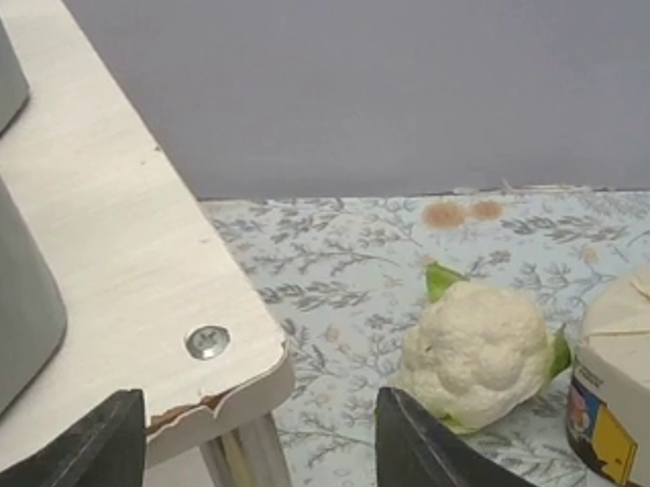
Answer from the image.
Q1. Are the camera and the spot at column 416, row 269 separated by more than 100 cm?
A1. No

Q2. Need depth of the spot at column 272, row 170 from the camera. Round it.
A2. About 82 cm

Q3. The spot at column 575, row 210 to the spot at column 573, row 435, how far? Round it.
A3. About 26 cm

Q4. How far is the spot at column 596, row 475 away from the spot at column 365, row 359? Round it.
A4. About 19 cm

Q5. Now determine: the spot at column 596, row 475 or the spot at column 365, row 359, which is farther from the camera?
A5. The spot at column 365, row 359

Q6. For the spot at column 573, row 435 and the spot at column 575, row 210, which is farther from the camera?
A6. The spot at column 575, row 210

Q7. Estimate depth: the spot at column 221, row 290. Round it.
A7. About 23 cm

